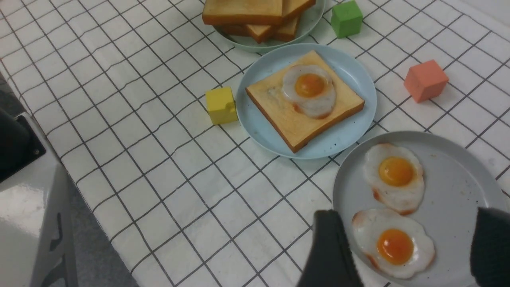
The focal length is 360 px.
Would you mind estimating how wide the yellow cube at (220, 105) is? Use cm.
approximately 3.8 centimeters
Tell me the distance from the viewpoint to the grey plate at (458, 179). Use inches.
approximately 16.9 inches
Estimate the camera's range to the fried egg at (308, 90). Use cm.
approximately 47.9 centimeters
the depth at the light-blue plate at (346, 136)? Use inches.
approximately 18.5 inches
